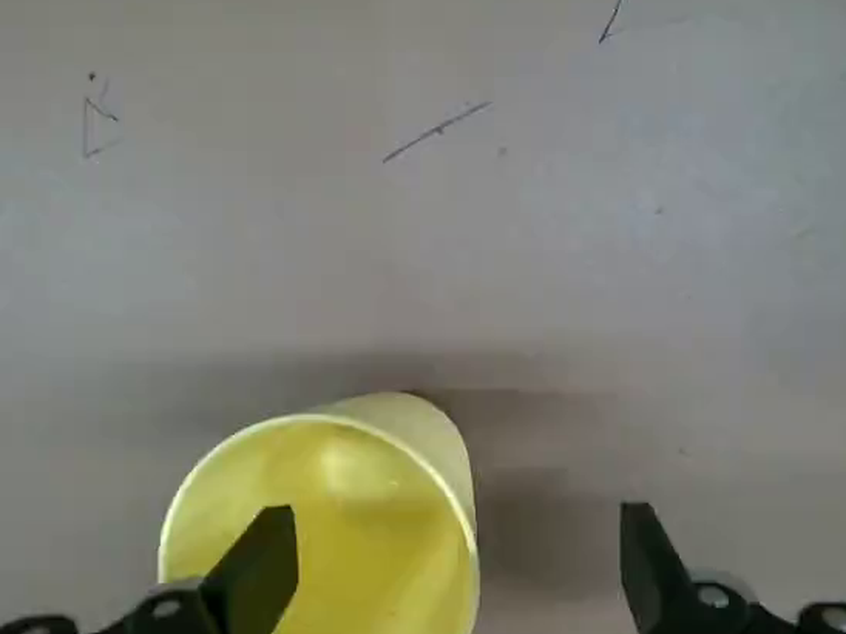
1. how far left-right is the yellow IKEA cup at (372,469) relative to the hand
left 3.6 cm
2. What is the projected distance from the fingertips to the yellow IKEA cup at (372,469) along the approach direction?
5.7 cm
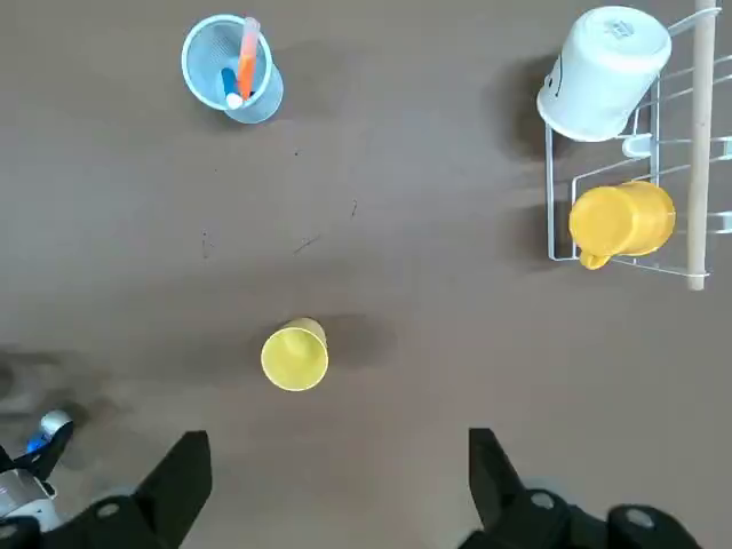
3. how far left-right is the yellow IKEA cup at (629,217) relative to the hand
right 24.4 cm
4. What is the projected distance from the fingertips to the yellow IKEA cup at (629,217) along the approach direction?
25.3 cm
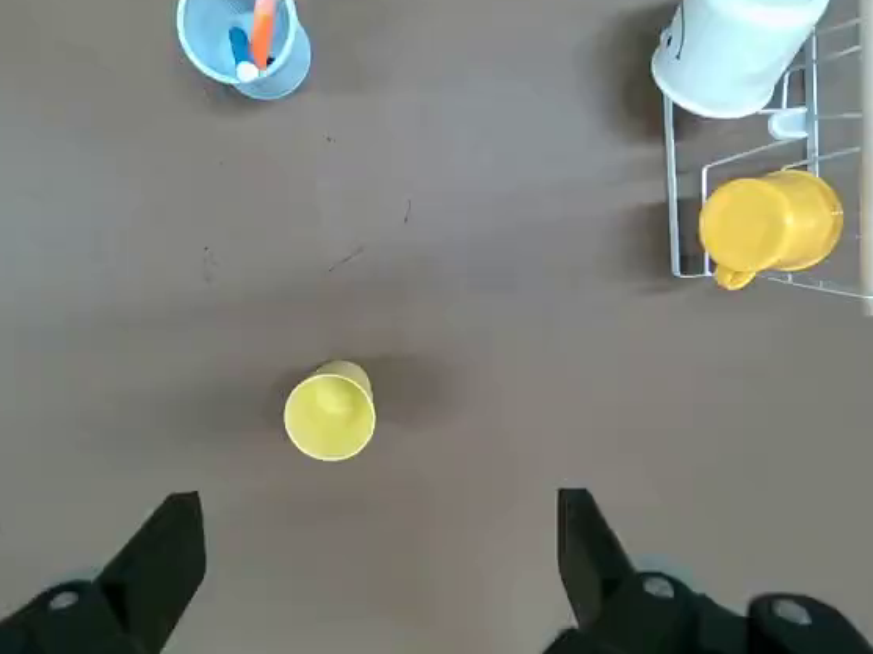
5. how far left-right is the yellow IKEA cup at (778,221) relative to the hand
right 24.8 cm
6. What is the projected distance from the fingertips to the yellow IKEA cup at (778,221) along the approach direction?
25.8 cm
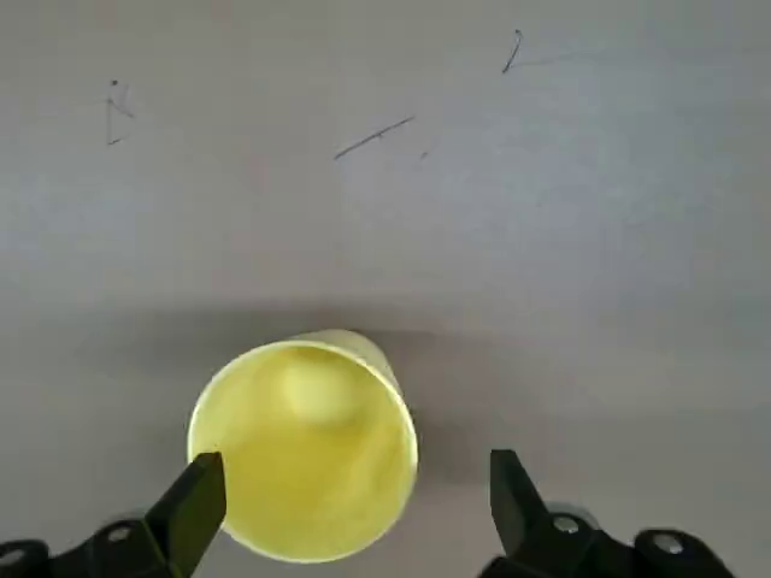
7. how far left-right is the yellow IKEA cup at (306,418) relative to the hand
left 3.0 cm
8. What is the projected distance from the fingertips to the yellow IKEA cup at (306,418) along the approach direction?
6.7 cm
